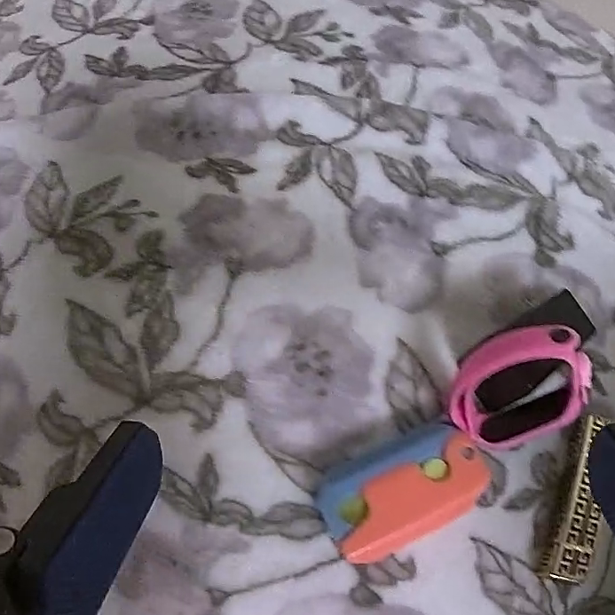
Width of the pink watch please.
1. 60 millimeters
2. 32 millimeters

1.

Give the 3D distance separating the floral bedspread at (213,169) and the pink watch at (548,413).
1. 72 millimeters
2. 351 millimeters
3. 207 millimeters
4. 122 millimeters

3.

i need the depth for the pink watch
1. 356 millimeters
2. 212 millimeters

2.

